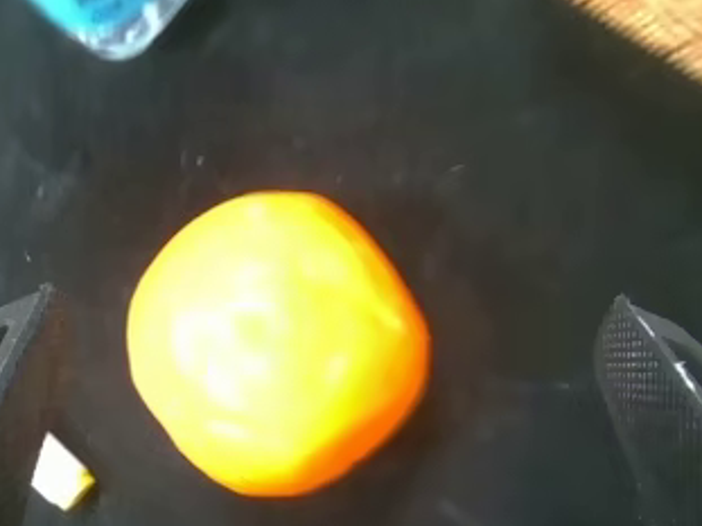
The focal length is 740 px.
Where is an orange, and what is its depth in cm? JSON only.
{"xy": [276, 337], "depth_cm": 15.9}
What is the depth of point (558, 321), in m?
0.214
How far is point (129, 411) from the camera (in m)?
0.236
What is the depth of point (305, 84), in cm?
22.3
